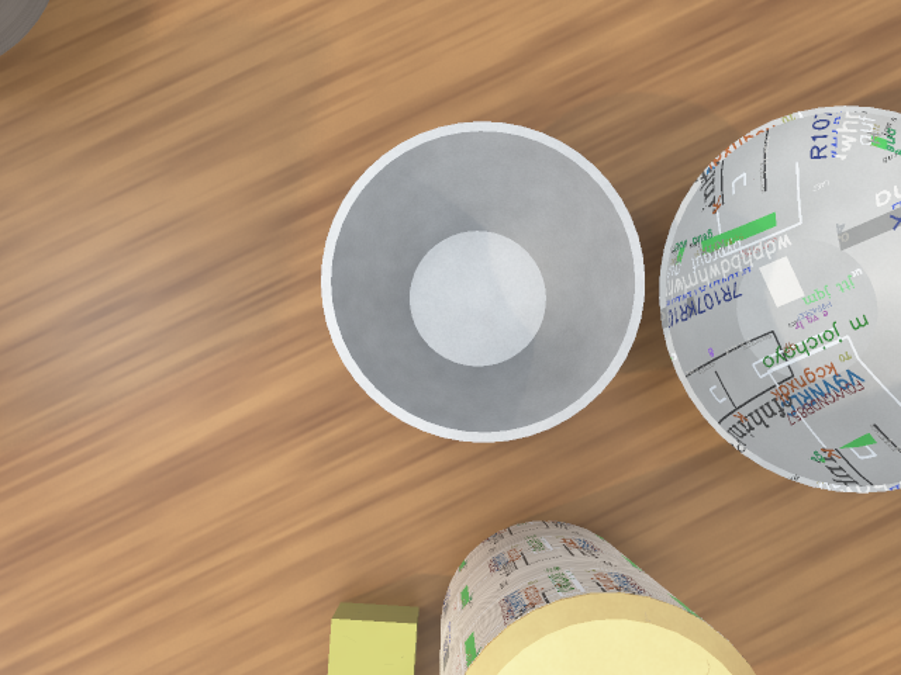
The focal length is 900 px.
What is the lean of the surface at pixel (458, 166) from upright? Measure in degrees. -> 25
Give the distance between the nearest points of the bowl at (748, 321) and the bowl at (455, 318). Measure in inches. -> 0.4
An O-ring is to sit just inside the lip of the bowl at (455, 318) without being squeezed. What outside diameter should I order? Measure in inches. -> 3.3
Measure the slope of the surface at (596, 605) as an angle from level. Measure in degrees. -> 45
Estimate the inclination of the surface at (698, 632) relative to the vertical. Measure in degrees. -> 45
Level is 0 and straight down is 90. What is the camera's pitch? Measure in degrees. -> 85
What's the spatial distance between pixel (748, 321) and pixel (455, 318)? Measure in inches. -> 3.8
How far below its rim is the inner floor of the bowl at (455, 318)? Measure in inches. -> 1.6
